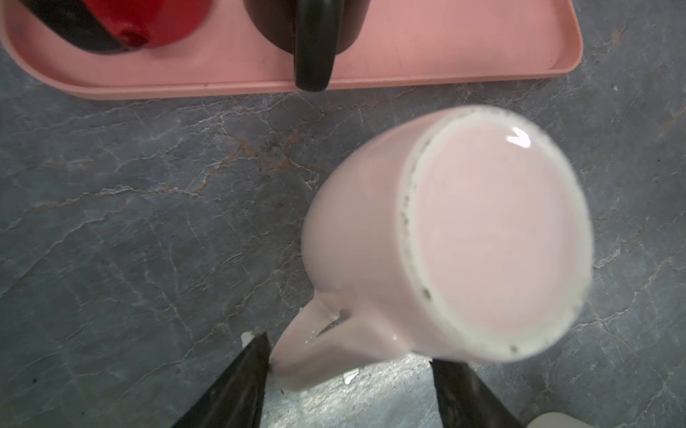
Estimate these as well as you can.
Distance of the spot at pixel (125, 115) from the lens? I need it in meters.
0.128 m

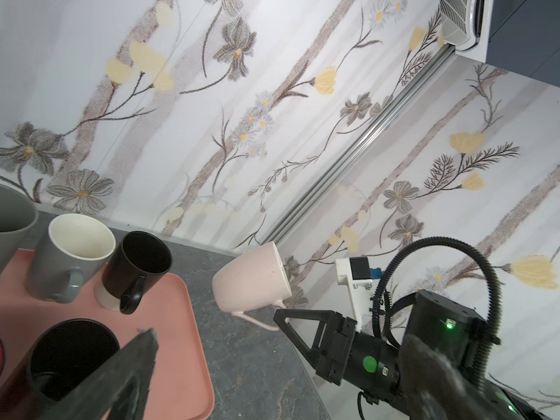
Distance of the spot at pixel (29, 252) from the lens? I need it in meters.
0.365 m

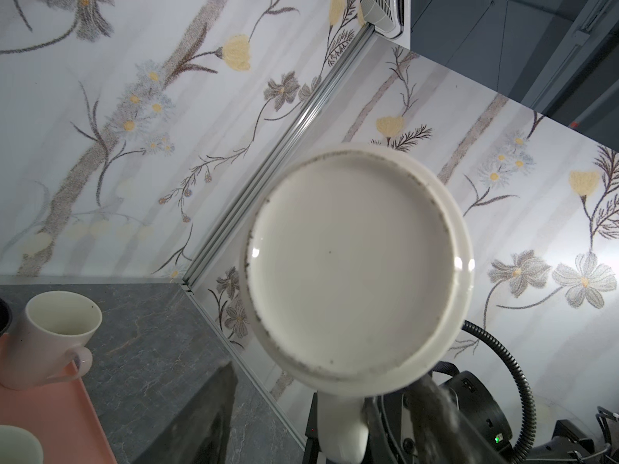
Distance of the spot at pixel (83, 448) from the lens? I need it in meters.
0.354 m

